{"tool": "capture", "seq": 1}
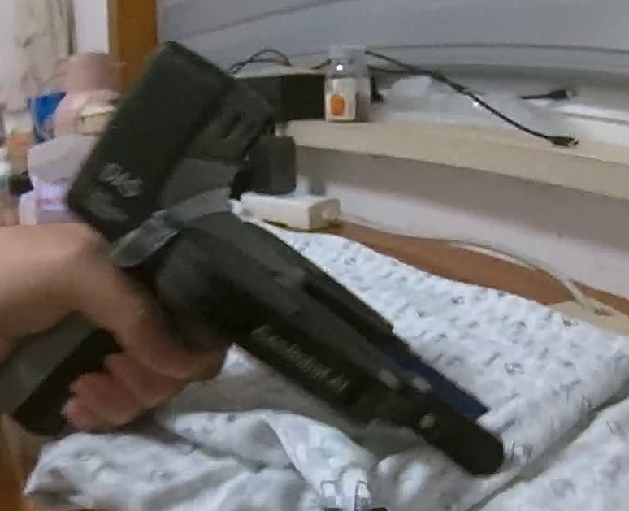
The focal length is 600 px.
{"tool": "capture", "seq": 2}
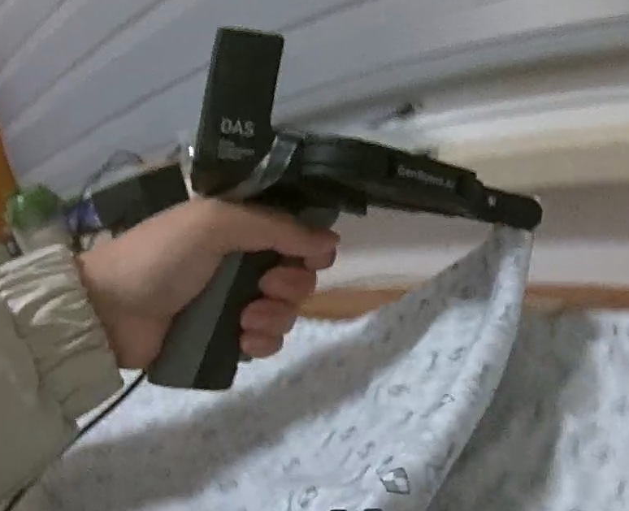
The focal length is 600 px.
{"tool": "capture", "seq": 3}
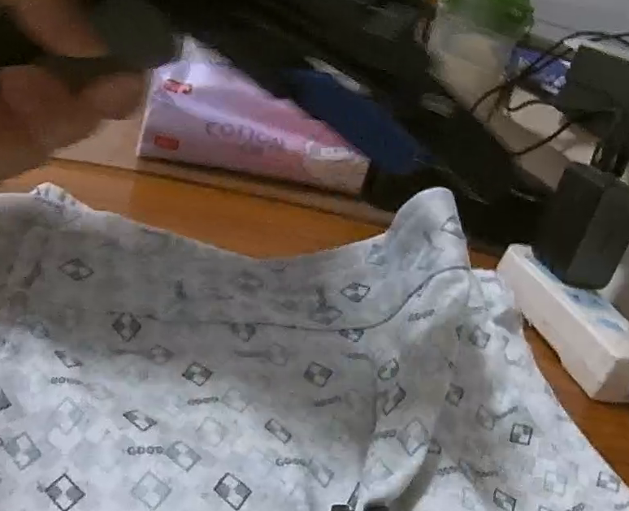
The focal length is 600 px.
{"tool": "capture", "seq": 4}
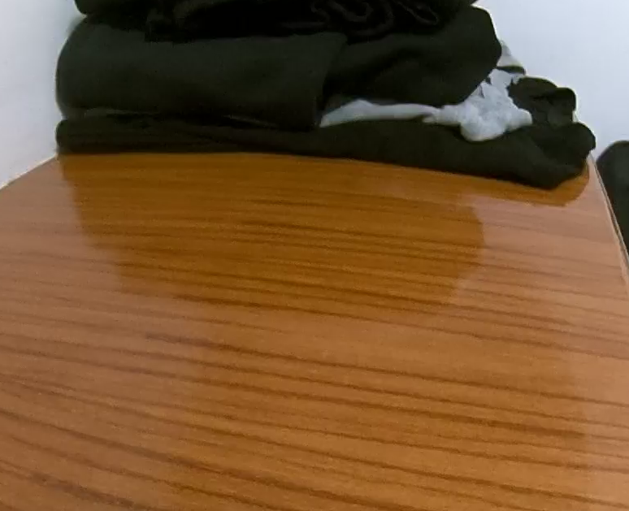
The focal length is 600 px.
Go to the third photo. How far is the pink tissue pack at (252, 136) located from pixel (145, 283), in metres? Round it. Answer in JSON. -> {"answer_m": 0.19}
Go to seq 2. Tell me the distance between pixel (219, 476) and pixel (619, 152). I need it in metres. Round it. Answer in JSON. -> {"answer_m": 0.31}
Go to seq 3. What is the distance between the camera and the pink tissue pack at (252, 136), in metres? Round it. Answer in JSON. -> {"answer_m": 0.40}
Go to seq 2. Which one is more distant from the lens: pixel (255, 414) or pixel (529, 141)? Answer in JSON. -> {"answer": "pixel (529, 141)"}
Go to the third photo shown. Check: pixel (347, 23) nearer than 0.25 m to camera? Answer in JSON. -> {"answer": true}
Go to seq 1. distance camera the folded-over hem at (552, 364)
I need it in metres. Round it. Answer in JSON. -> {"answer_m": 0.30}
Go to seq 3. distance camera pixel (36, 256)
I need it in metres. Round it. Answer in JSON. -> {"answer_m": 0.22}
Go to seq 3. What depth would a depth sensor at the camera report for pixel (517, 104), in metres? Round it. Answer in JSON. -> {"answer_m": 0.51}
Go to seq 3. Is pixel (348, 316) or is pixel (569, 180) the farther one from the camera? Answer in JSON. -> {"answer": "pixel (569, 180)"}
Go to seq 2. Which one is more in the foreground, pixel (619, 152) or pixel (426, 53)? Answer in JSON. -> {"answer": "pixel (619, 152)"}
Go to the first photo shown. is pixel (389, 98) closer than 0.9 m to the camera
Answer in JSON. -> {"answer": true}
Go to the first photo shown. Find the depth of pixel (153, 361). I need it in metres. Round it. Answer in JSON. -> {"answer_m": 0.22}
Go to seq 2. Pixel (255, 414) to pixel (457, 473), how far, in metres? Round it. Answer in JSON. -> {"answer_m": 0.14}
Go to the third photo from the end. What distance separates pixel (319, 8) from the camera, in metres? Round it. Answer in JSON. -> {"answer_m": 0.61}
